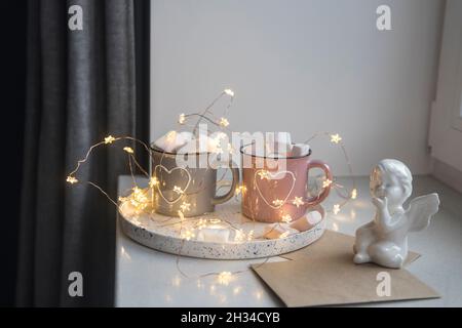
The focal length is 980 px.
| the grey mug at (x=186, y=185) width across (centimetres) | 10.4 |
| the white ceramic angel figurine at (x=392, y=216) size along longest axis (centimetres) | 11.4 |
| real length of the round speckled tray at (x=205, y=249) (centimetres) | 22.6 |
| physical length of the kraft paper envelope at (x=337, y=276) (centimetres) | 20.4 |
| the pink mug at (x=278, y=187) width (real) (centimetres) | 10.7 |
